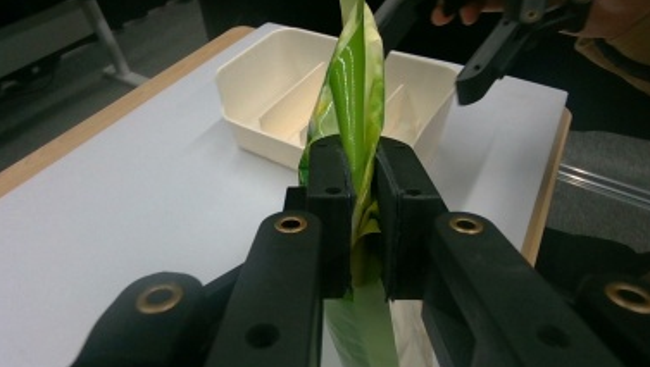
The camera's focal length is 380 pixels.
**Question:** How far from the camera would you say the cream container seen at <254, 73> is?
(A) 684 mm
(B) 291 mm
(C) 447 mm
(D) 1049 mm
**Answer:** C

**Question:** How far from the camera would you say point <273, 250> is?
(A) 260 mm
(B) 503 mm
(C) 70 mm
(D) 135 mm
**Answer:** C

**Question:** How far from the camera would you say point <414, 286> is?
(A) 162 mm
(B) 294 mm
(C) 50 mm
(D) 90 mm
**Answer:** D

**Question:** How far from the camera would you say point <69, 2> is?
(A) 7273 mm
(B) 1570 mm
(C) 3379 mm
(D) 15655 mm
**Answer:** B

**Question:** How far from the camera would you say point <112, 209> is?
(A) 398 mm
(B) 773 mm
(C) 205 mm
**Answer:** A

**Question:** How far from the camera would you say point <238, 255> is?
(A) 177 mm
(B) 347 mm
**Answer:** B

